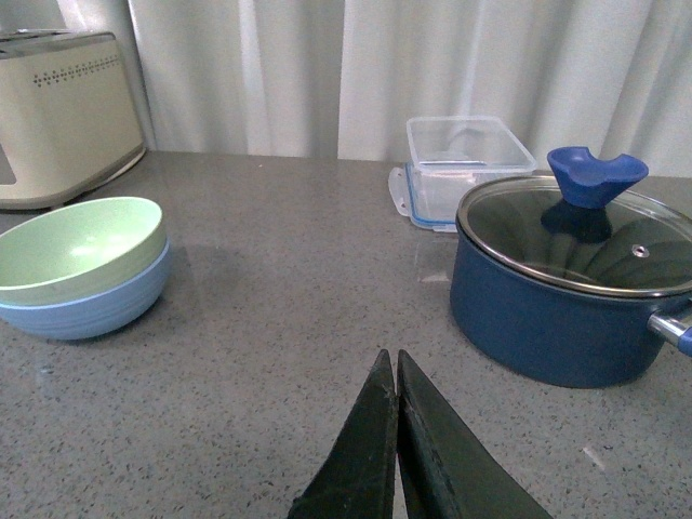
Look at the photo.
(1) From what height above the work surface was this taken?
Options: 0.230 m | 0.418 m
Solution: 0.230 m
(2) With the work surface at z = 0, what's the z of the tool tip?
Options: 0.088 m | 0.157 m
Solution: 0.157 m
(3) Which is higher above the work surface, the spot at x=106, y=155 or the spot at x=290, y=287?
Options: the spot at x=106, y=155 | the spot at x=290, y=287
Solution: the spot at x=106, y=155
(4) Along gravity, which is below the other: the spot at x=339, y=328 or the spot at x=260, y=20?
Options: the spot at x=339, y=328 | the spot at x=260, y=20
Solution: the spot at x=339, y=328
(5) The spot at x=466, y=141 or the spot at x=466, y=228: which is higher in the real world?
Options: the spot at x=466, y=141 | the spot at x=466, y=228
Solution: the spot at x=466, y=228
